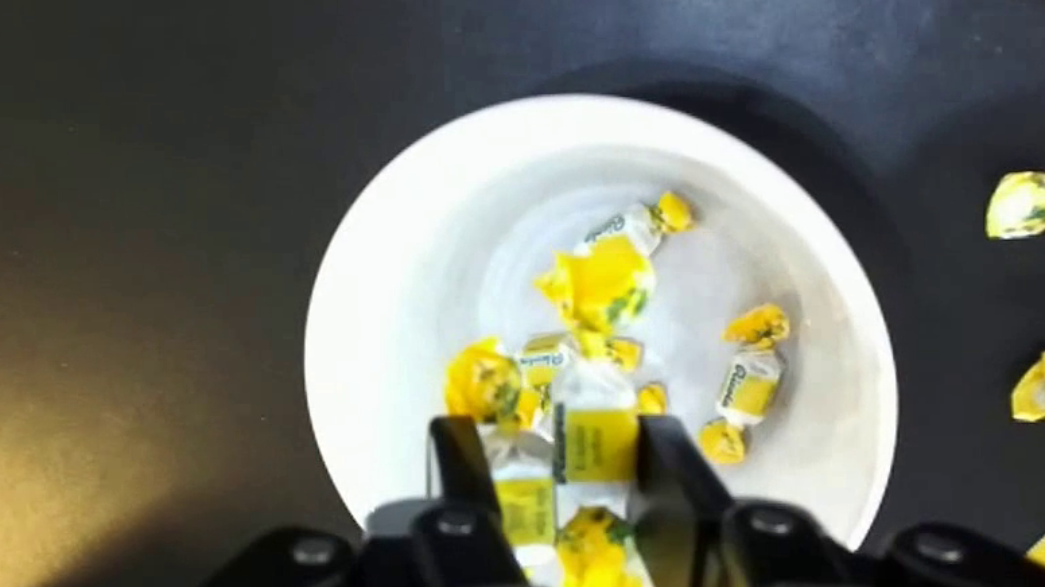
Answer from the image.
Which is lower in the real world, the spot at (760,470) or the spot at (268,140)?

the spot at (268,140)

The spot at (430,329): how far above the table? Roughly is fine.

3 cm

